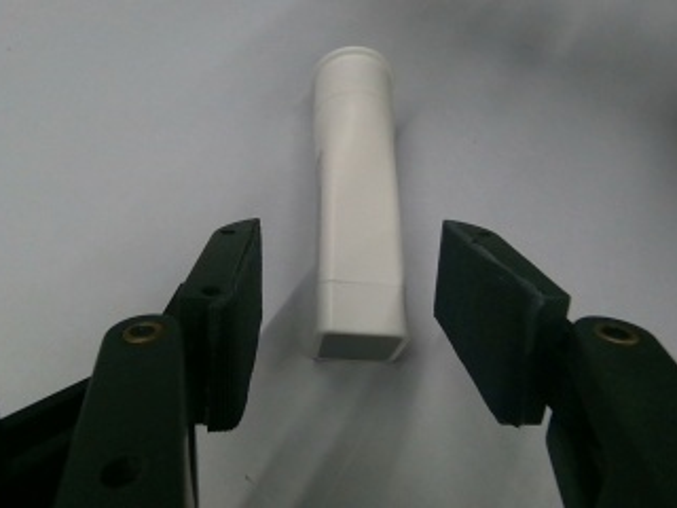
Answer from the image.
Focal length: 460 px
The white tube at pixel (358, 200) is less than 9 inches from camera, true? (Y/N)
Y.
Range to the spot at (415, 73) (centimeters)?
The camera is 18.1 centimeters from the spot at (415, 73).
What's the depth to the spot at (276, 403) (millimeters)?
Roughly 106 millimeters from the viewpoint.
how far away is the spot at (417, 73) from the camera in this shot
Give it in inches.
Around 7.1 inches.
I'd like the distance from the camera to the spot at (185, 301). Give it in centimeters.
It's roughly 7.3 centimeters from the lens.
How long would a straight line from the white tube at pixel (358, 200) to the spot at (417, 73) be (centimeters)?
About 10.1 centimeters.
